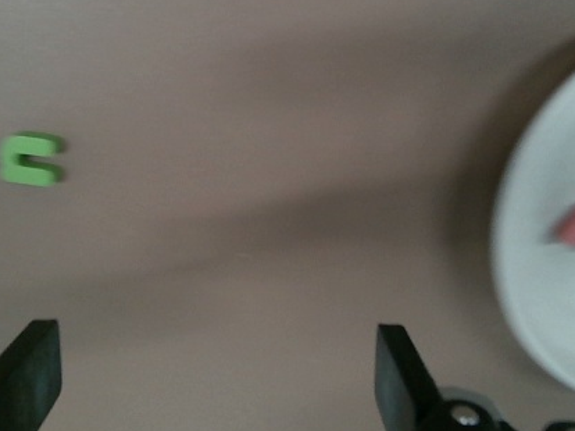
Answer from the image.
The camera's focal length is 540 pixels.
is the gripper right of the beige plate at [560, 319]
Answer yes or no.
No.
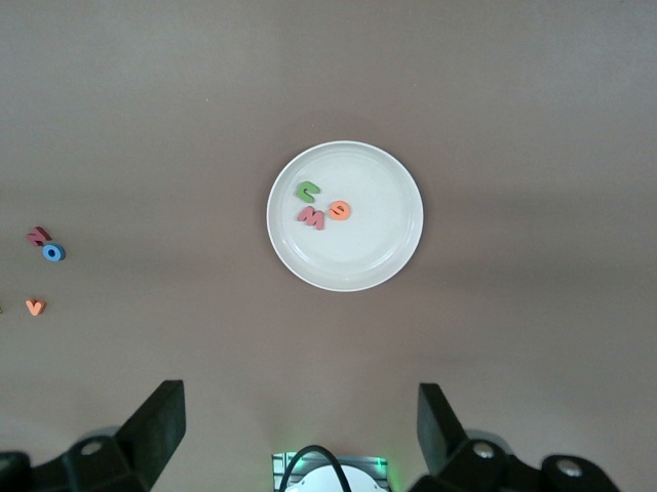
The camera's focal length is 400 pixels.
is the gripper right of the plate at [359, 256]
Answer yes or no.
No.
